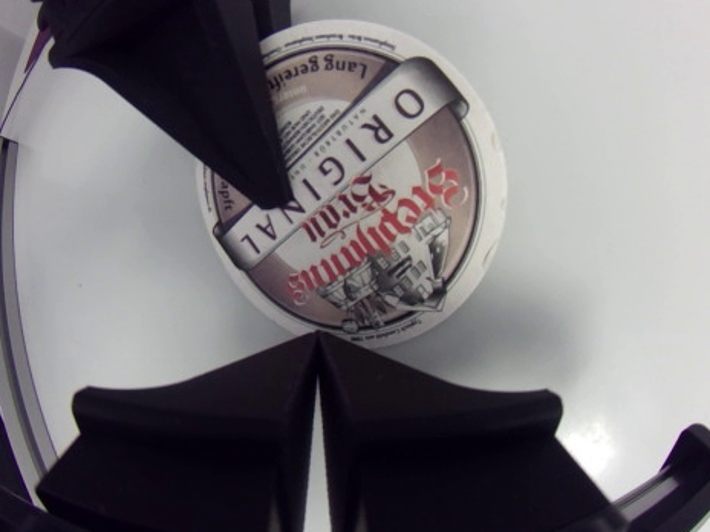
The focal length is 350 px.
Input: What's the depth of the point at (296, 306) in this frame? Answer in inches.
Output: 4.4 inches
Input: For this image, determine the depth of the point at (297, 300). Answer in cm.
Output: 11.0 centimetres
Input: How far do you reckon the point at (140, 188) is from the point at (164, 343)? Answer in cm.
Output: 8.1 centimetres
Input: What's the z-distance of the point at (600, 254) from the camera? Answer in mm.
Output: 95 millimetres
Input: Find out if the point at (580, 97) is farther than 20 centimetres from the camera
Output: nope
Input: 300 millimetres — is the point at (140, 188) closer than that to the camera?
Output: yep
